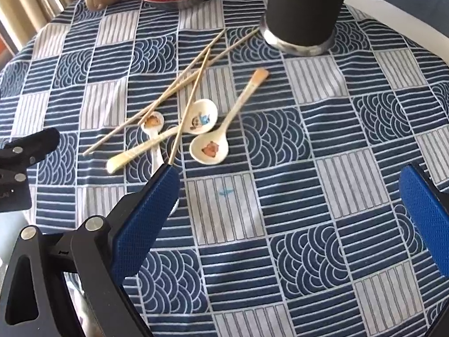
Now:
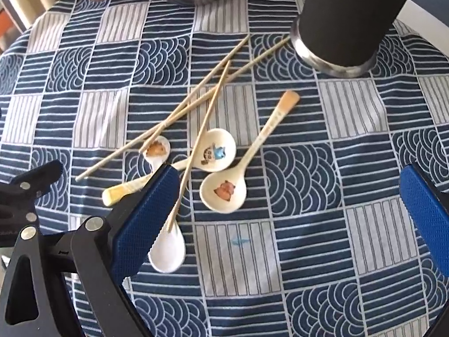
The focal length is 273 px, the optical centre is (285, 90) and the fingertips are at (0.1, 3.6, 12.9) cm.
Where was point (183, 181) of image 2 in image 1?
[175, 144]
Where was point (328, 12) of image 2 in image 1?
[286, 2]
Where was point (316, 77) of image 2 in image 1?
[282, 57]
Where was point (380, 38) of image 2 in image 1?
[333, 20]
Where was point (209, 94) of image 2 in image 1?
[193, 75]
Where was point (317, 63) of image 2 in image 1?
[283, 46]
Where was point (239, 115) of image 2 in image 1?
[220, 90]
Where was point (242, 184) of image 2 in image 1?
[225, 143]
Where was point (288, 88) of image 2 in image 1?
[259, 67]
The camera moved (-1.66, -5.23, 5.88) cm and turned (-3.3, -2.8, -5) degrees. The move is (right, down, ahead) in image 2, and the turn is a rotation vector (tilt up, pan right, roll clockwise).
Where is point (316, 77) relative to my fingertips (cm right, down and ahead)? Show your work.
Same point in image 1: (282, 57)
Lens distortion: small
With the camera's turn undone = (282, 57) rotated by (3.3, 2.8, 5) degrees = (299, 41)
Parallax in y = 41 - 77 = -36 px
Pixels from centre = 41 - 90 = -49 px
Depth = (focal length · move down - pixels from centre · move ahead) / parallax = (273 · (-5.23) - (-49) · 5.88) / (-36) = (-1427.79 - (-288.12)) / (-36) = -1139.67 / (-36) = 31.7 cm
Right of the camera = (x - centre x) · depth / focal length = (316 - 285) · 31.7 / 273 = 3.6 cm
Down from the camera = (y - centre y) · depth / focal length = (77 - 90) · 31.7 / 273 = -1.5 cm
Offset = (right, down, depth) - fingertips = (3.6, -1.5, 31.7) - (0.1, 3.6, 12.9) = (3.5, -5.1, 18.8) cm
Between the fingers? no
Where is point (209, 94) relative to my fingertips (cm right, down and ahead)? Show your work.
Same point in image 1: (193, 75)
Lens distortion: small
With the camera's turn undone = (193, 75) rotated by (3.3, 2.8, 5) degrees = (209, 52)
Parallax in y = 52 - 94 = -42 px
Pixels from centre = 52 - 90 = -38 px
Depth = (focal length · move down - pixels from centre · move ahead) / parallax = (273 · (-5.23) - (-38) · 5.88) / (-42) = (-1427.79 - (-223.44)) / (-42) = -1204.35 / (-42) = 28.7 cm
Right of the camera ≈ -8.3 cm
Down from the camera ≈ 0.4 cm
Offset = (right, down, depth) - fingertips = (-8.3, 0.4, 28.7) - (0.1, 3.6, 12.9) = (-8.4, -3.2, 15.8) cm
Between the fingers? no
